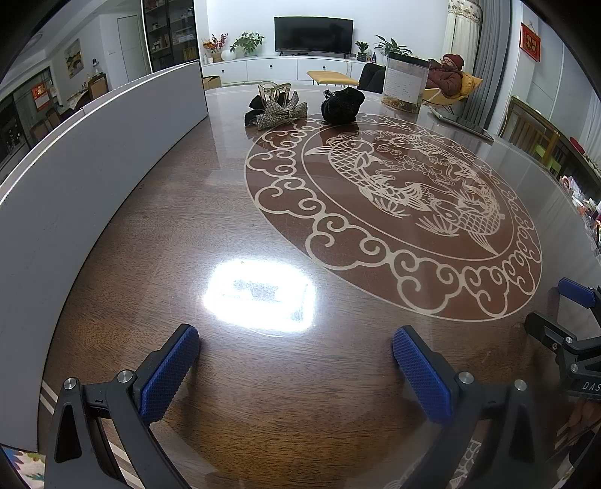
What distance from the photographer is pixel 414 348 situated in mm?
85

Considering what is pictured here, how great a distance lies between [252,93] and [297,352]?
1.570 feet

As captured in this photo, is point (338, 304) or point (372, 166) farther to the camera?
point (372, 166)

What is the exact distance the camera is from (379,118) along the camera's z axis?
0.297 metres

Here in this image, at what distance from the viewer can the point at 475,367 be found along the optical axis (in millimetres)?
98

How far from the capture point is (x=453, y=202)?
181mm

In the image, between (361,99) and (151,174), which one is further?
(361,99)

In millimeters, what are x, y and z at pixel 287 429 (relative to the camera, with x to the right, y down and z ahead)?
(-3, 79, 88)

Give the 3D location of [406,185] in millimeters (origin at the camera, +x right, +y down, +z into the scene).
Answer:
(105, -71, 191)

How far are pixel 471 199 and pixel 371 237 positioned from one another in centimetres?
15.0

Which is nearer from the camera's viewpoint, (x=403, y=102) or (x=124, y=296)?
(x=124, y=296)

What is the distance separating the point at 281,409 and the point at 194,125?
354 millimetres

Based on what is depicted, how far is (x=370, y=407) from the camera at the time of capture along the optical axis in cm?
9.3

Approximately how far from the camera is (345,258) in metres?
0.143

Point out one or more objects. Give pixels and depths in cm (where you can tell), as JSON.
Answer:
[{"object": "sparkly silver bow hair clip", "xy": [280, 109], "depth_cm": 24.3}, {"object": "clear canister", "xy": [406, 81]}, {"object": "black velvet scrunchie", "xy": [343, 104], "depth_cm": 24.3}, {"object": "long white-grey box", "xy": [94, 158]}]

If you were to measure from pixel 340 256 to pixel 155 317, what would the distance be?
12.1 cm

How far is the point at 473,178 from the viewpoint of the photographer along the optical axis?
0.702 feet

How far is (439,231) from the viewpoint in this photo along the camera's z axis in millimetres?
159
